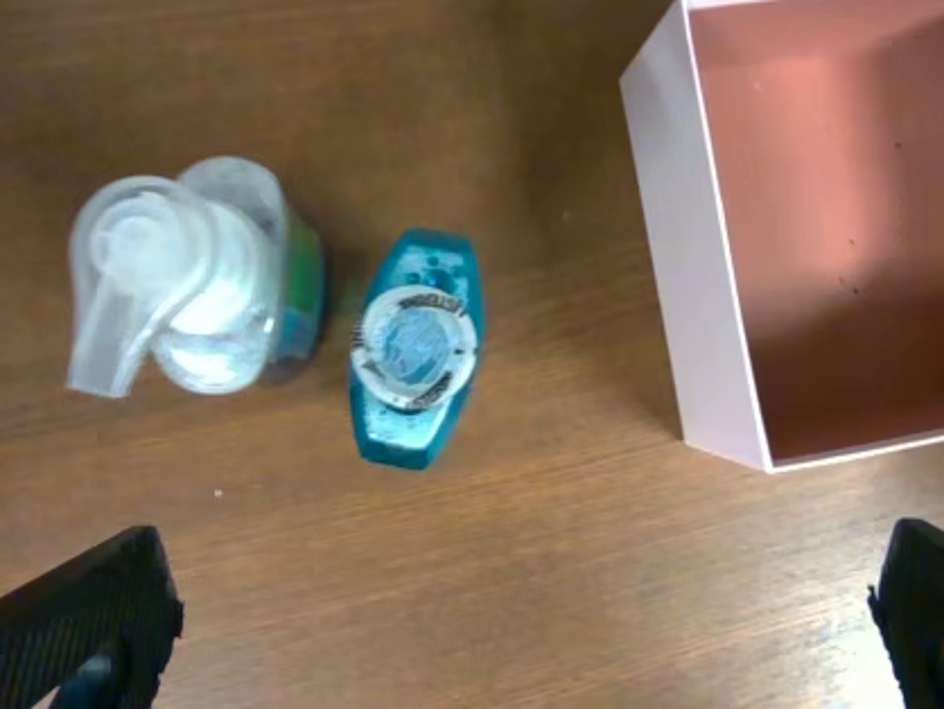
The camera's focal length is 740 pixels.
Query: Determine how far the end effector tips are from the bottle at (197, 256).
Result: 14 cm
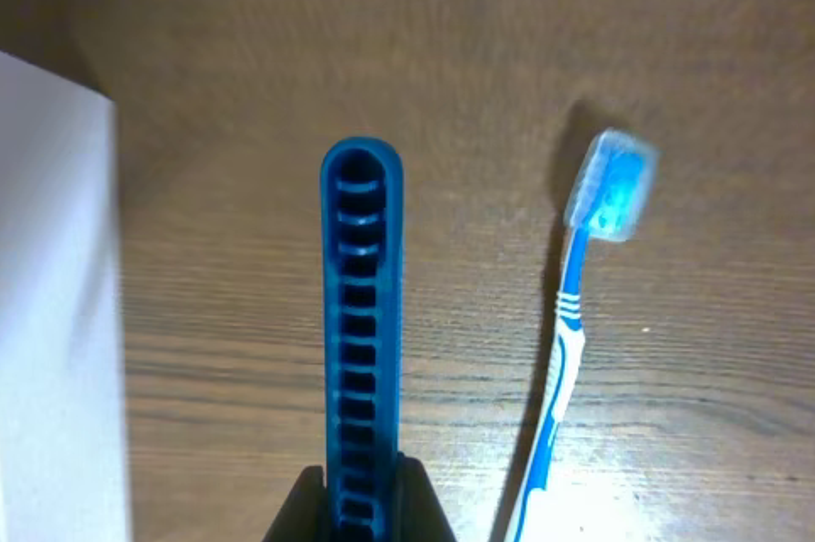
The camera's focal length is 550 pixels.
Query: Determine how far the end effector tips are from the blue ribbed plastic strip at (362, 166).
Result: 6 cm
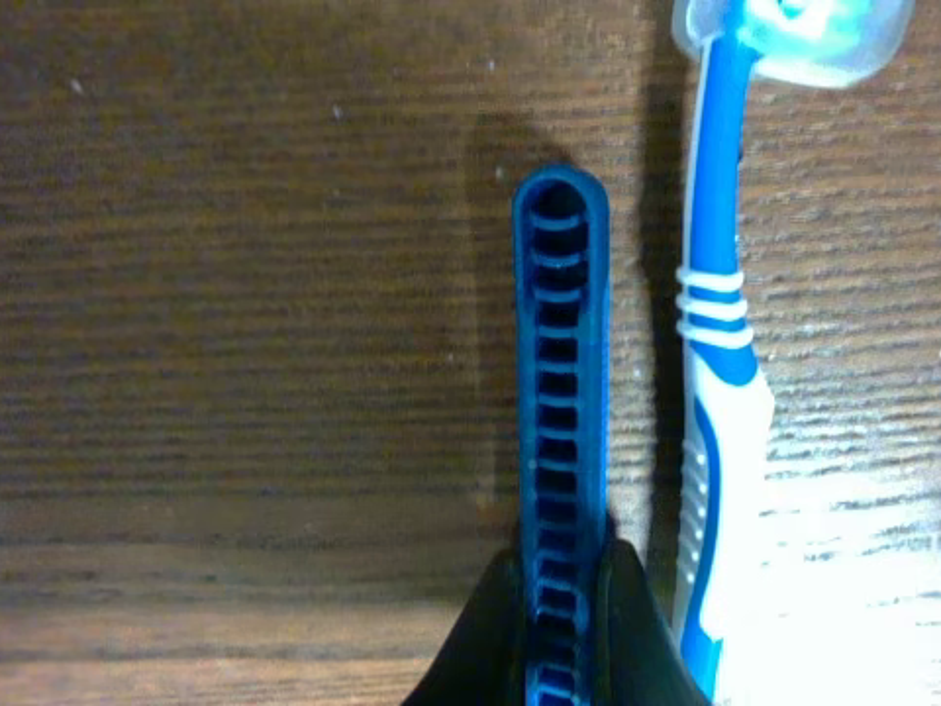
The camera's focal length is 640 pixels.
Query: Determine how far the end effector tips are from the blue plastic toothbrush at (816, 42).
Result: 8 cm
